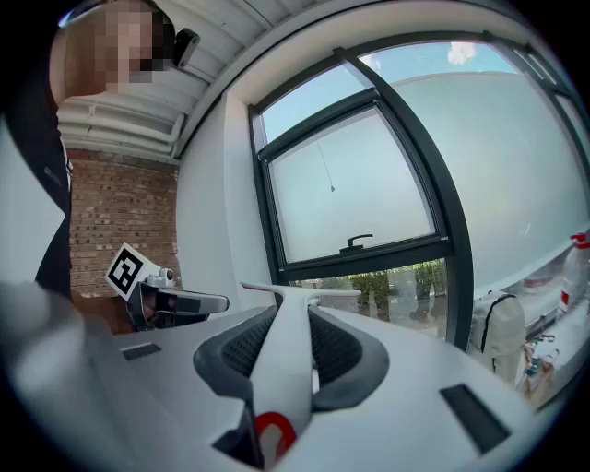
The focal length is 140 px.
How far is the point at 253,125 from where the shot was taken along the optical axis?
3.114ft

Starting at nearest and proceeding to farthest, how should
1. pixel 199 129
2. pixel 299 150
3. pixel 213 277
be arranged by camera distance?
pixel 213 277 → pixel 299 150 → pixel 199 129

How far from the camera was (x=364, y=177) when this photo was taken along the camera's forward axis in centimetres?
63.6

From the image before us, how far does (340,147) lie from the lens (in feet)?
2.278

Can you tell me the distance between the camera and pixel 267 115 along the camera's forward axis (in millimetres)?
1038

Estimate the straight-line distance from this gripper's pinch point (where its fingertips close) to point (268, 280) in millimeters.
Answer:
736

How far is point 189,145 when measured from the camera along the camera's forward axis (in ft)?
3.812

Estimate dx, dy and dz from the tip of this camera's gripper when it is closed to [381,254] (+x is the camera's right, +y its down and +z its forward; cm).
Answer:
(38.0, 2.1, 43.8)

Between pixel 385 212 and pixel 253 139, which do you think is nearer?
pixel 385 212

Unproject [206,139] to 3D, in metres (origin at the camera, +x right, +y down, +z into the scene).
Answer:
(-0.710, -0.792, 0.873)

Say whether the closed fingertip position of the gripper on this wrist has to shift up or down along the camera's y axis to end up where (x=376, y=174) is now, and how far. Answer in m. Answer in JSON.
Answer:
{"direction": "up", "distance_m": 0.369}

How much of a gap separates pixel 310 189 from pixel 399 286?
722mm

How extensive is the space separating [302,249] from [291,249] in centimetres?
8.1

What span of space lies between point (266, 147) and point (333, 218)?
2.181ft

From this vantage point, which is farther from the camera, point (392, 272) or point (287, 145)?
point (287, 145)

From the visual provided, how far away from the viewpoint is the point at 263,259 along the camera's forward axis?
805mm

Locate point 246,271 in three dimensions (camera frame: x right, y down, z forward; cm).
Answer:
(-24.9, 17.3, 68.3)

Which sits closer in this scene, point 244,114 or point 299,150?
point 299,150

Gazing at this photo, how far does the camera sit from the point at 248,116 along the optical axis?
0.975 meters

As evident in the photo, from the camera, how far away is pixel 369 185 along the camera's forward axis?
626 mm

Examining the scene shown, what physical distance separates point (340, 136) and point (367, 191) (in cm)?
37.5

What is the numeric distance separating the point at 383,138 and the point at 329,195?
0.433 m

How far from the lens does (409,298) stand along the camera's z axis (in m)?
0.550

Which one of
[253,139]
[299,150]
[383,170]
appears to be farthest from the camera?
[253,139]

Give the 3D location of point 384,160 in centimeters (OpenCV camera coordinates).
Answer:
(45.1, -38.7, 57.6)

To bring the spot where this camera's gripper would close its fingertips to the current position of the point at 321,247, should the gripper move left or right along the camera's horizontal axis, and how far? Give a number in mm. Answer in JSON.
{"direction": "right", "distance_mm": 154}

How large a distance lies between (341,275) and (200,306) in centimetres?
60.2
